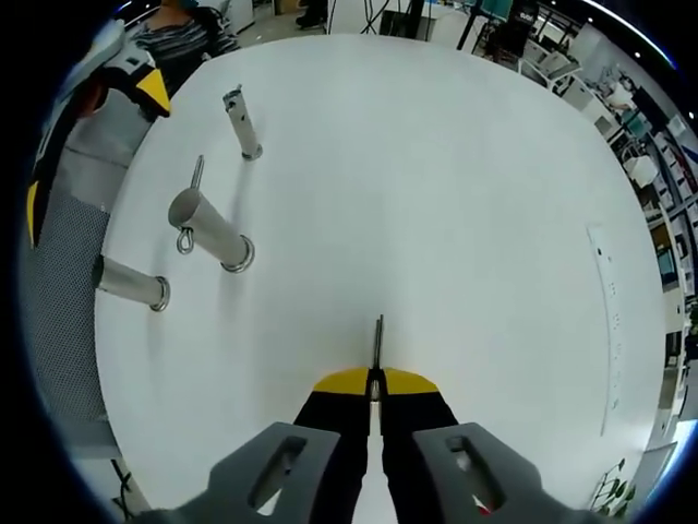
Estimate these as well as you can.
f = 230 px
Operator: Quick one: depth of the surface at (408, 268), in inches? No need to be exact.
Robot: 6 in.
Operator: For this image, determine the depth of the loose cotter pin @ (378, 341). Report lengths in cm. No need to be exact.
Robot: 13 cm.
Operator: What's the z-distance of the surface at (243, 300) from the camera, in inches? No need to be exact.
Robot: 5 in.
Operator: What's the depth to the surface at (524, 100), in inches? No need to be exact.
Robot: 10 in.
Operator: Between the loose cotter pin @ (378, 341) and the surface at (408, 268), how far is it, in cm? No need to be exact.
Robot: 5 cm.
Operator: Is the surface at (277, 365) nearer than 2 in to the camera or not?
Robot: No.
